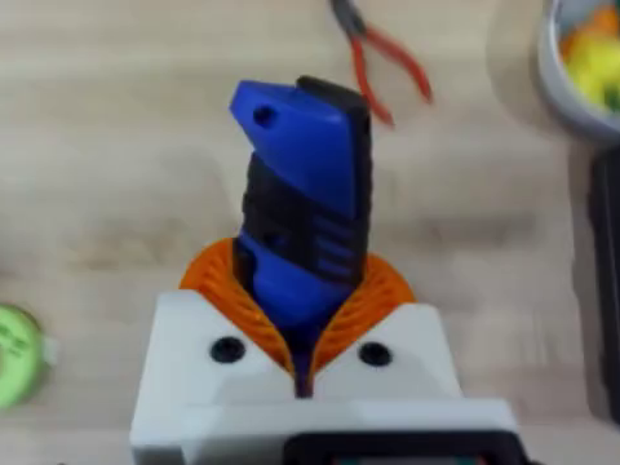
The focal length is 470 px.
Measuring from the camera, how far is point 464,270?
43.5 cm

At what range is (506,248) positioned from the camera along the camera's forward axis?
1.435 ft

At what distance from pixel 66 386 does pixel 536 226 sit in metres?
0.45

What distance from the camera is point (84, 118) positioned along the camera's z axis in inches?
17.17

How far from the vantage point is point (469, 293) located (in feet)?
1.42

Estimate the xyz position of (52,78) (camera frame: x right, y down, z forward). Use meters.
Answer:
(-0.245, -0.147, 0.437)

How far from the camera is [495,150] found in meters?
0.44

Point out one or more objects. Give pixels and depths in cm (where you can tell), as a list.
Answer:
- blue screwdriver [304,181]
- white bowl [611,71]: 38.3 cm

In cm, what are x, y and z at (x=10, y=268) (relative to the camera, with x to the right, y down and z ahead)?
(-27.6, 3.3, 42.6)

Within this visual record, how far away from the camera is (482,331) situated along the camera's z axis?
430 mm

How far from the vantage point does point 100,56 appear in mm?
439

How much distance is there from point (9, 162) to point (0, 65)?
95 millimetres

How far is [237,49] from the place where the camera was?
0.44m

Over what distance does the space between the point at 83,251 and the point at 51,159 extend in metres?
0.09
